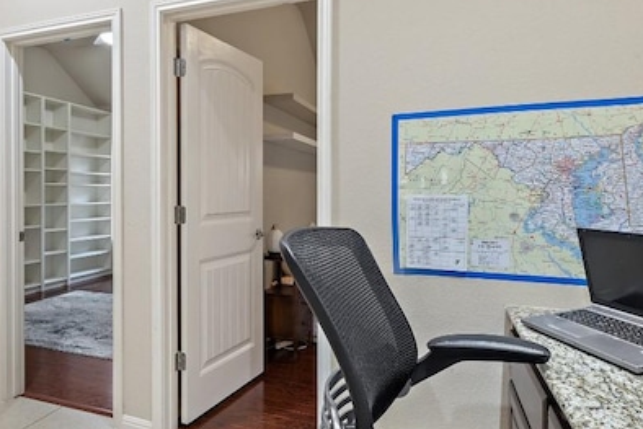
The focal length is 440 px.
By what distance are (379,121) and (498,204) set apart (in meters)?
0.56

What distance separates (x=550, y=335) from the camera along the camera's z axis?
1364 mm

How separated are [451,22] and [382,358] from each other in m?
1.34

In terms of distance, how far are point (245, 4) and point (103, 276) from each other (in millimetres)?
5298

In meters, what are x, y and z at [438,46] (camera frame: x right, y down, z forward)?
(0.45, -0.67, 1.79)

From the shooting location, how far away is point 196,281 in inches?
91.0

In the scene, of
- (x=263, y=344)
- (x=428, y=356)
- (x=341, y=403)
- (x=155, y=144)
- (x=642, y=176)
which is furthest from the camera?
(x=263, y=344)

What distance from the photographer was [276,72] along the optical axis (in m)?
3.55

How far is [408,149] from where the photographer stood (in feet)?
6.04

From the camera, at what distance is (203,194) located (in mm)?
2352

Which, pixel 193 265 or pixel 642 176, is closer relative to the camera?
pixel 642 176

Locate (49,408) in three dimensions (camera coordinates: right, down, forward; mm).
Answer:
(-1566, 1115, 2376)

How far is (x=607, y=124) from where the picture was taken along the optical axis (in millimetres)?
1678

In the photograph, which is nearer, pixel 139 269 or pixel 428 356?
pixel 428 356

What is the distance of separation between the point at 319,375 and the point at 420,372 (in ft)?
2.41

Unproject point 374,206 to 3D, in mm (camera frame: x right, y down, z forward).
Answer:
(210, -37, 1885)

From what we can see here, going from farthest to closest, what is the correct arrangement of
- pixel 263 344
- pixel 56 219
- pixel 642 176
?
pixel 56 219, pixel 263 344, pixel 642 176

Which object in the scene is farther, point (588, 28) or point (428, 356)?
point (588, 28)

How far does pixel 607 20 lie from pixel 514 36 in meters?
0.29

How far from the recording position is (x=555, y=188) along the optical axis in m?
1.73

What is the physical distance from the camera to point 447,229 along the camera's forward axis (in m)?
1.83

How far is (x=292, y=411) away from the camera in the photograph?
2503 mm

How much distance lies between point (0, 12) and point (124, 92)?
1.03m
